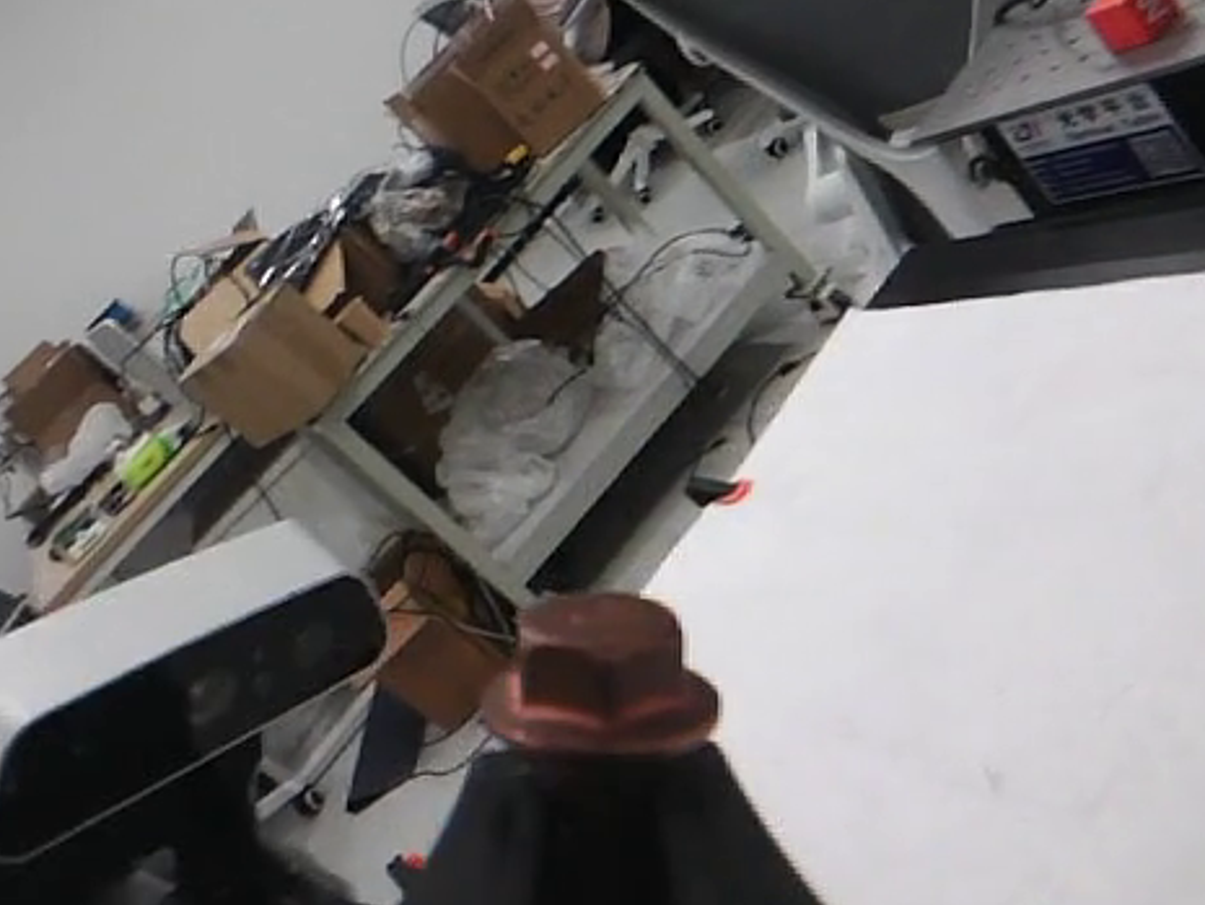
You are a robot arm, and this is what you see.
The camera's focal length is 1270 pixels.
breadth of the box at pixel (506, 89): 0.31 m
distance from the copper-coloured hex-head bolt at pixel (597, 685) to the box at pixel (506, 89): 2.46 m
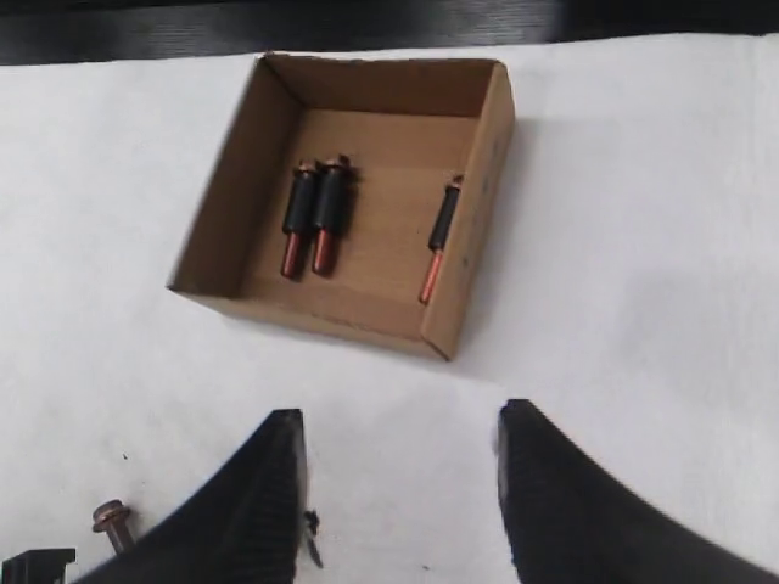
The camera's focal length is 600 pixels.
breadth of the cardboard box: 0.16 m
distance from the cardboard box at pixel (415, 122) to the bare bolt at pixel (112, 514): 0.28 m
